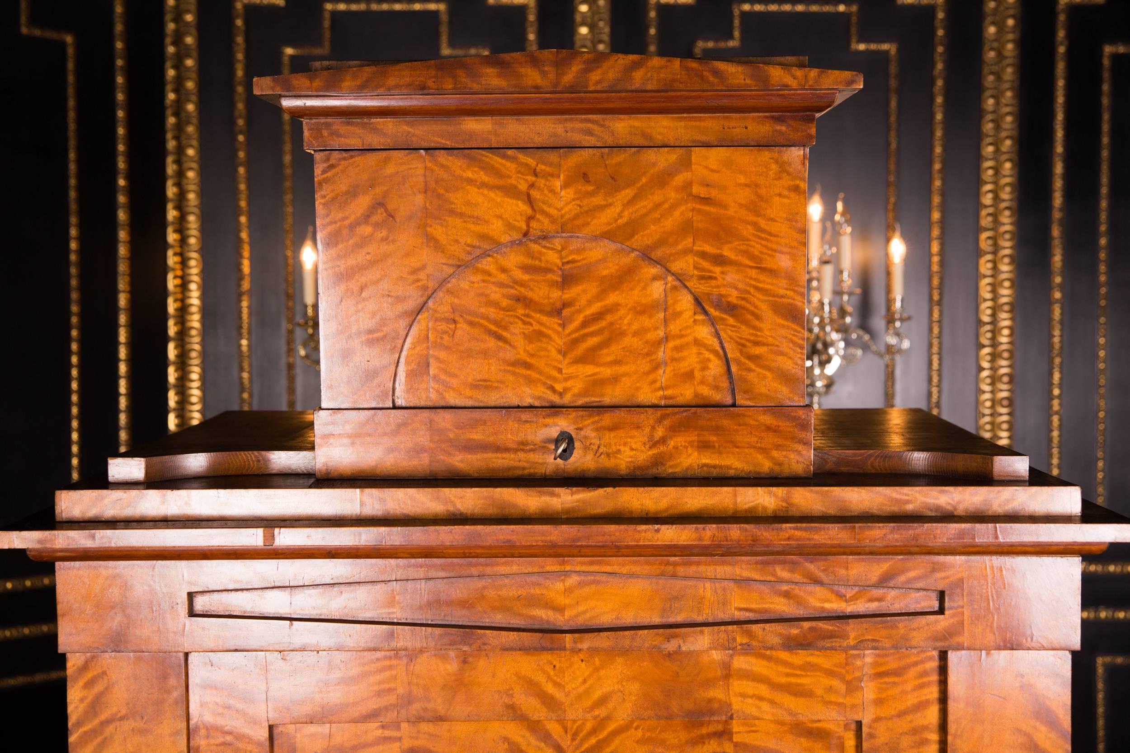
Distance between the diamond-shaped inlay located at column 562, row 604 and the spot at column 487, row 220 please
(Unit: feet) Answer in JSON.
Answer:
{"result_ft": 1.2}
Distance between the arched inlay panel located at column 562, row 332 and the drawer front located at column 579, row 604 please
(Unit: feet) Answer in JSON.
Answer:
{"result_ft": 0.9}
Distance between the spot at column 336, row 273 and the spot at column 156, row 596 please
(Unit: feet) Answer in JSON.
Answer:
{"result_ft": 1.1}
